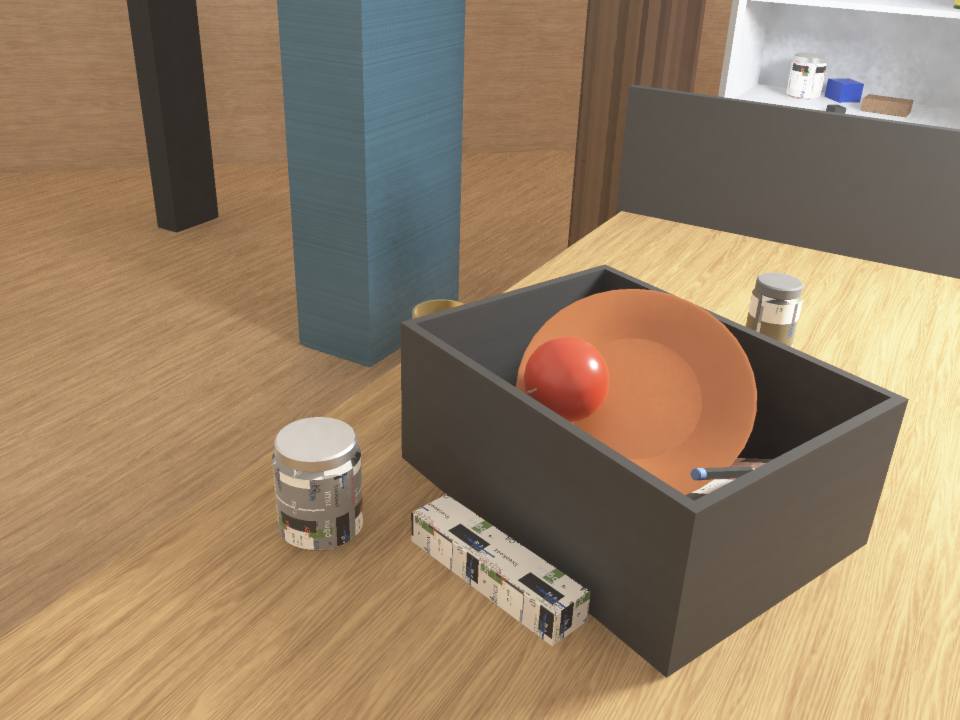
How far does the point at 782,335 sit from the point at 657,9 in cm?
148.5

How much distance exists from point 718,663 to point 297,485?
0.405 meters

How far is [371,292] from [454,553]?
1617mm

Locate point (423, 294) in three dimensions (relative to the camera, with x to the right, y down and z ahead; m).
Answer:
(-0.164, -0.190, 2.647)

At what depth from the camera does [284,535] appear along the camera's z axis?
88.8 cm

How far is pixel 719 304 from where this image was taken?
1.448 m

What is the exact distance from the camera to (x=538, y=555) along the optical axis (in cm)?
86.5

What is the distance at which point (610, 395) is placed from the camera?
92.0 cm

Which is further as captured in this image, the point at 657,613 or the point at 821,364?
the point at 821,364

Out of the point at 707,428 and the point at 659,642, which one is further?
the point at 707,428

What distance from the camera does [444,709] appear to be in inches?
28.46

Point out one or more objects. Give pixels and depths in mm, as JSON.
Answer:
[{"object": "plate", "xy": [662, 381], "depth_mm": 922}, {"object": "box", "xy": [501, 569], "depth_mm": 818}]

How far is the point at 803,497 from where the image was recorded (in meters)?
0.787

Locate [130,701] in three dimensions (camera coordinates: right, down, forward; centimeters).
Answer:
(-27.6, 27.0, 72.0)

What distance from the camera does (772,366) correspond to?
3.107ft

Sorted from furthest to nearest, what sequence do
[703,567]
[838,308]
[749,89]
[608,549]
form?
[749,89]
[838,308]
[608,549]
[703,567]

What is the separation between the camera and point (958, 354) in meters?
1.317

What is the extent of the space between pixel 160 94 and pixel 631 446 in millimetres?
2776
